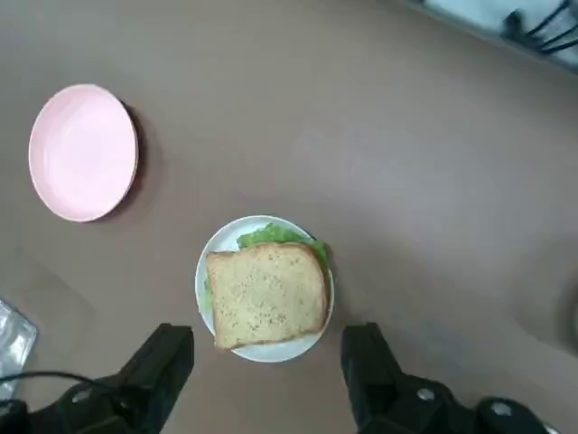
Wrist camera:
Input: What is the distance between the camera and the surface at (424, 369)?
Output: Around 403 millimetres
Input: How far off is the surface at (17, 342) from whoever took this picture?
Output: Around 586 millimetres
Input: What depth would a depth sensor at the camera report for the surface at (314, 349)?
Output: Around 440 millimetres
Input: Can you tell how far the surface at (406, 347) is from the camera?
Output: Around 408 millimetres
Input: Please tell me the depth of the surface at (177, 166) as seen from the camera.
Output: Around 492 millimetres
